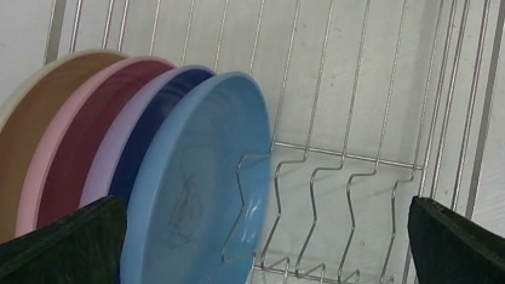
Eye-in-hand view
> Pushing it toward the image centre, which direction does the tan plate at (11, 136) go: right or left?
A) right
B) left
A
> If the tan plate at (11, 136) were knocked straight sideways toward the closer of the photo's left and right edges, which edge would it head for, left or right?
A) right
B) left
B
